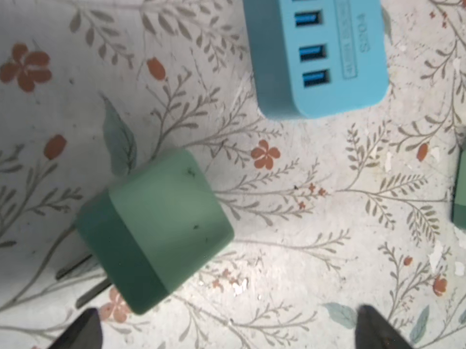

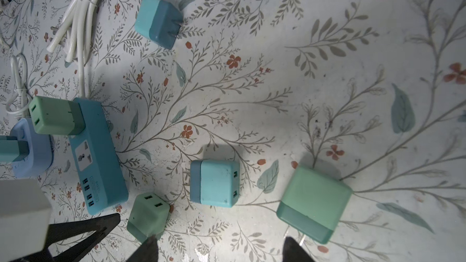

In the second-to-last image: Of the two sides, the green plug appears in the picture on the left.
